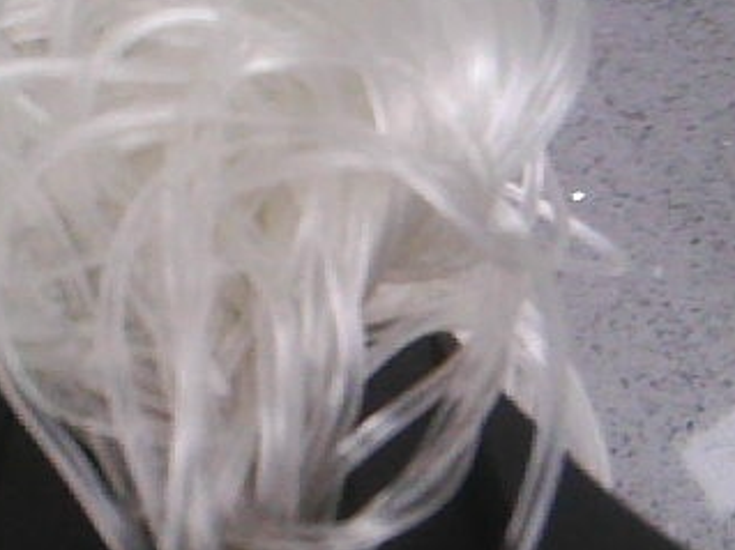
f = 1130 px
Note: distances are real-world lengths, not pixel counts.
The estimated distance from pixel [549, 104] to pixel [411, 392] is 3.3 cm.
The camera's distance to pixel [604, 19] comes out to 38.5 cm.
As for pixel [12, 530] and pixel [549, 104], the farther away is pixel [549, 104].
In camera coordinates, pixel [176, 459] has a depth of 9.0 cm.
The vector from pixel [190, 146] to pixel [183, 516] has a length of 3.2 cm.
